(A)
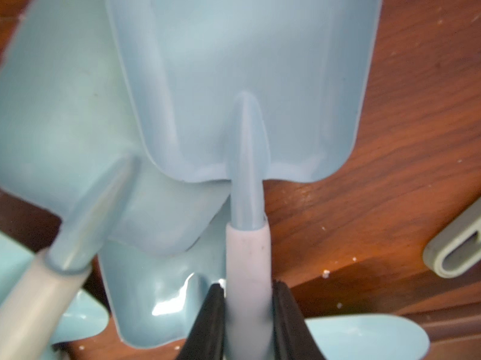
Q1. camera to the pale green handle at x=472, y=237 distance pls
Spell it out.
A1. Four inches

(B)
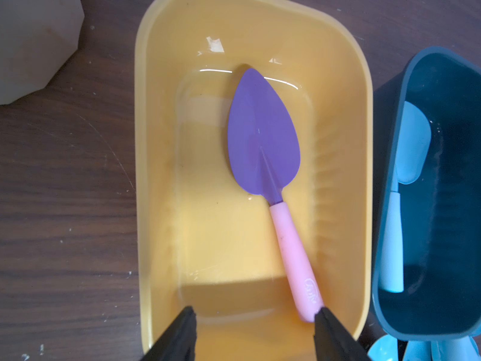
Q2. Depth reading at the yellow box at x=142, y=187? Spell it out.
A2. Five inches

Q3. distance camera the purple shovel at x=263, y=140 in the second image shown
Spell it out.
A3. Seven inches

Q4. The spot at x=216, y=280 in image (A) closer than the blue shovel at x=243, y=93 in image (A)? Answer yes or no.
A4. No

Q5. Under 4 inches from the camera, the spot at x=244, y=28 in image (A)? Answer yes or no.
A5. Yes

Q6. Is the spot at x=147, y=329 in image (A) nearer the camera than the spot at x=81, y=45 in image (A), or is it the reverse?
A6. The spot at x=81, y=45 in image (A)

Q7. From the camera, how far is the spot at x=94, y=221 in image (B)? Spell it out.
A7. Seven inches

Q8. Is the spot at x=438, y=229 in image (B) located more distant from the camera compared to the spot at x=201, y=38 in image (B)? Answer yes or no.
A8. Yes

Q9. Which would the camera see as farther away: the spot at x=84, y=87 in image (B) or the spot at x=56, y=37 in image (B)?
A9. The spot at x=84, y=87 in image (B)

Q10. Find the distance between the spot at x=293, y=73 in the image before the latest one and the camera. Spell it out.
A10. Three inches

